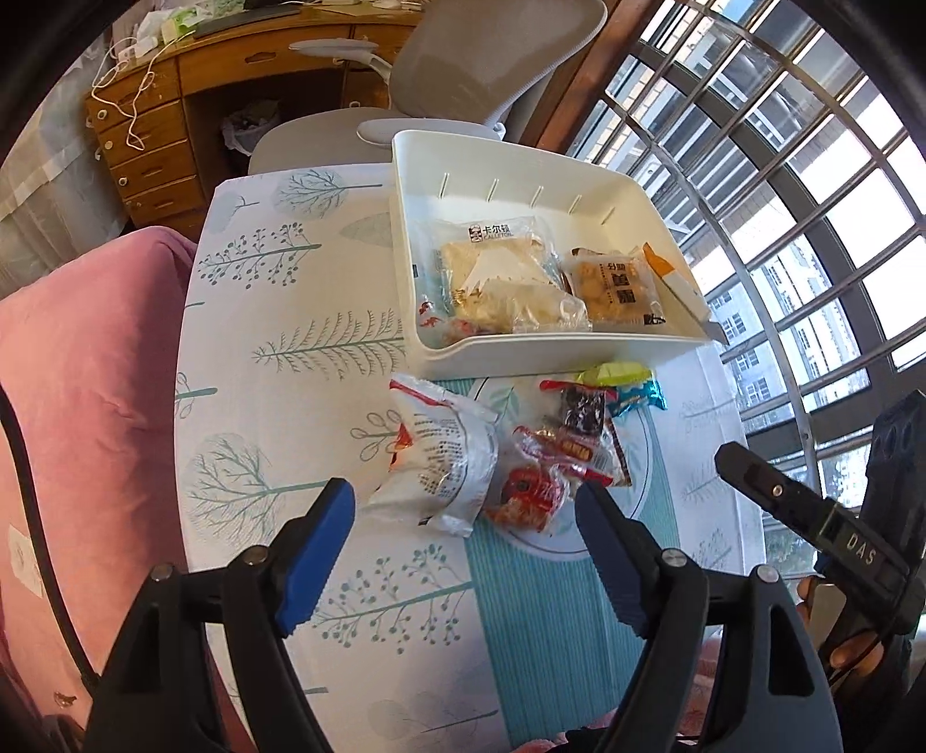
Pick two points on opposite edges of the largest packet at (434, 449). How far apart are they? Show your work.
Physical size: about 8.2 cm
Edges: (416, 511), (452, 392)
Size in the image = sqrt((452 - 416)^2 + (511 - 392)^2) = 124 px
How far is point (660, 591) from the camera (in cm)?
6.4
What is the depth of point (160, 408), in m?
0.395
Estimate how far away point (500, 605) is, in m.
0.245
